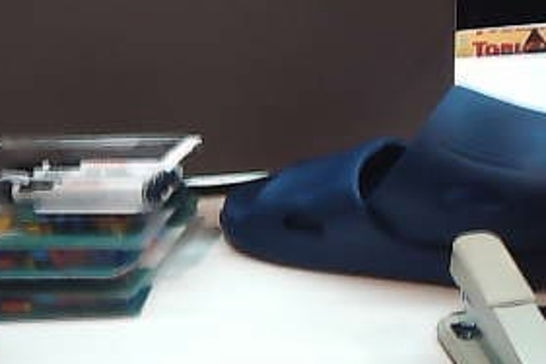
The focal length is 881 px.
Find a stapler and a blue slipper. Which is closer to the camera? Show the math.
Stapler: at (523, 361), depth ≈ 41.8 cm
Blue slipper: at (443, 185), depth ≈ 57.1 cm
Depths: 41.8 < 57.1
Answer: stapler
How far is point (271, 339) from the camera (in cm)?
55.6
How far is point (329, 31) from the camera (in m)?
0.739
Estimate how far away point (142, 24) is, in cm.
74.2
